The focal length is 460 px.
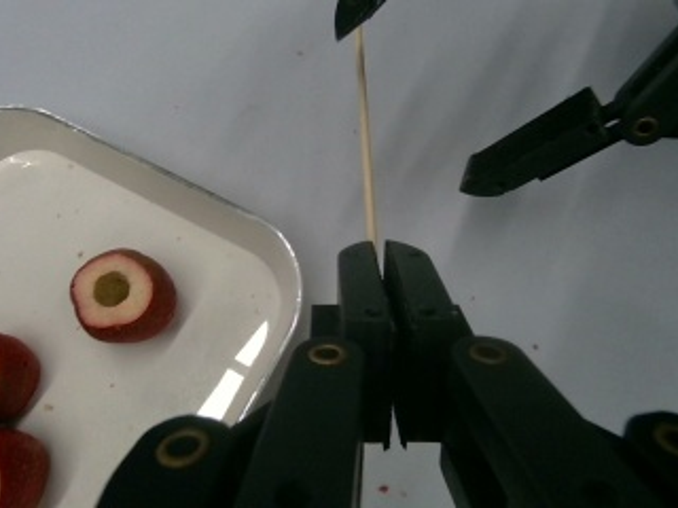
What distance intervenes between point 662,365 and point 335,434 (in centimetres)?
14.4

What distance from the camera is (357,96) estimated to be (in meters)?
0.190

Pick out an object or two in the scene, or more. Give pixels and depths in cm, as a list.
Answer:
- thin wooden skewer (367, 149): 17.8 cm

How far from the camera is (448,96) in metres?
0.189

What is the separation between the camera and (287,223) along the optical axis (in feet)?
0.561

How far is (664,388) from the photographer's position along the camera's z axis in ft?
0.485

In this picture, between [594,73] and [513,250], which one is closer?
[513,250]

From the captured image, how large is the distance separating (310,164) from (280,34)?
67 millimetres

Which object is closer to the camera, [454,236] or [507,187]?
[507,187]

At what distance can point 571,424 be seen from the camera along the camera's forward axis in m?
0.055

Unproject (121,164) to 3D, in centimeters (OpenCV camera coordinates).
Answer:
(-7.8, -3.2, 16.4)

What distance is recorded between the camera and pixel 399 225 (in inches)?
6.68

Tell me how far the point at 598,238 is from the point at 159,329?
0.155 metres

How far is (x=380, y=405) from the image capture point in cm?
7.6

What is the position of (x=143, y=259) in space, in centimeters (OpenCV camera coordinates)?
(-6.2, 0.2, 14.5)

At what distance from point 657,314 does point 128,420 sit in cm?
17.9

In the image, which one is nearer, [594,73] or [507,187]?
[507,187]

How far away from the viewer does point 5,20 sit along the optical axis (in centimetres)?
20.8
